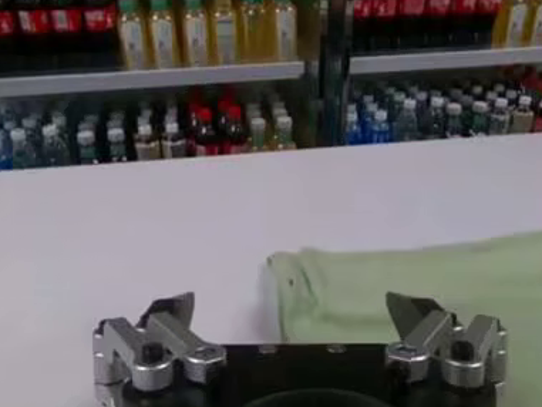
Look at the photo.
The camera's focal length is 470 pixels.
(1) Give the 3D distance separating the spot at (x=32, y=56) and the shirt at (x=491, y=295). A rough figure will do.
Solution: It comes to 109 cm.
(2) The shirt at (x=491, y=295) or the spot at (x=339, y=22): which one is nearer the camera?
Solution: The nearer one is the shirt at (x=491, y=295).
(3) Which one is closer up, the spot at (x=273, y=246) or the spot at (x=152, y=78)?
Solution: The spot at (x=273, y=246) is closer.
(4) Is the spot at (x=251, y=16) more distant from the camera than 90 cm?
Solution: Yes.
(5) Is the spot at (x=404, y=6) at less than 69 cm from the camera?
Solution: No.
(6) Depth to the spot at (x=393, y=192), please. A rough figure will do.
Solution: About 41 cm.
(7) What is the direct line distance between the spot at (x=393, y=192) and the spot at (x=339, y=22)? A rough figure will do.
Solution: About 73 cm apart.
